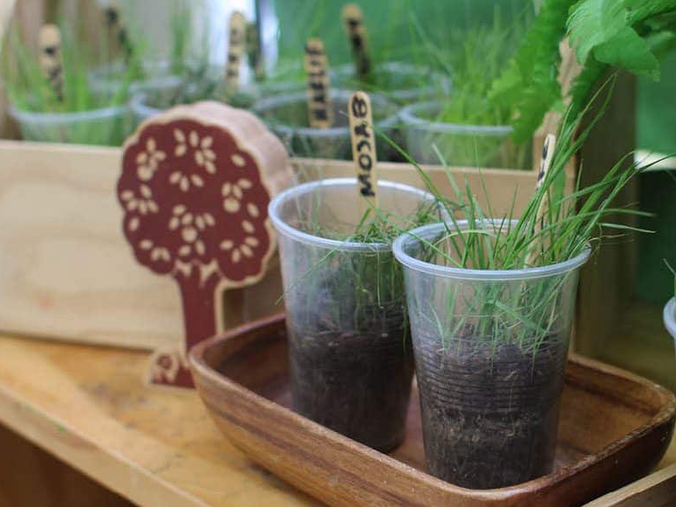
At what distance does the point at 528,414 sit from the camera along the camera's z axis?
528 millimetres

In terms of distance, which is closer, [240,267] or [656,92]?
[240,267]

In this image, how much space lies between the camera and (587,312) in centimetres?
74

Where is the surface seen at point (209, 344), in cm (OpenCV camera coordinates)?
(-9, 7, 70)

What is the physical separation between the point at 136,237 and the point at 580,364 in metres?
0.37

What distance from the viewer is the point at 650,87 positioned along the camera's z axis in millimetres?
898

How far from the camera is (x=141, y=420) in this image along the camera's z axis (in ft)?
2.48

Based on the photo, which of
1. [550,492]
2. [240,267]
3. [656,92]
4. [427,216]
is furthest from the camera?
[656,92]

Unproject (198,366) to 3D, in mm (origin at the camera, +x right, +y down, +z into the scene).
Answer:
(-95, 77, 661)

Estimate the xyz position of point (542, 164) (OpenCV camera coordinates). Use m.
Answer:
(0.12, -0.05, 0.54)

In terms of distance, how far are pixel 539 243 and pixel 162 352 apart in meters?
0.39

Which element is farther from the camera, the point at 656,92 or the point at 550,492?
the point at 656,92

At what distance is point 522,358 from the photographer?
1.67 feet

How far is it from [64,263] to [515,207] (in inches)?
17.3

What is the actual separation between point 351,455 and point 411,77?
0.43 metres

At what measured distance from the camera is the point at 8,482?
3.22ft

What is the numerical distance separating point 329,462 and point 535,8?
1.11ft

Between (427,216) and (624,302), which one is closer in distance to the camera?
(427,216)

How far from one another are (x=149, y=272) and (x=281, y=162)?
192mm

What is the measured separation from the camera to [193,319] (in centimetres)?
78

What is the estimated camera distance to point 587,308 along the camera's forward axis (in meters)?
0.74

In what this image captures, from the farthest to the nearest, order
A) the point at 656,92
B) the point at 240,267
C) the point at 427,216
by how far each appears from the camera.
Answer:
the point at 656,92, the point at 240,267, the point at 427,216

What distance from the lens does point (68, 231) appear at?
2.88 feet
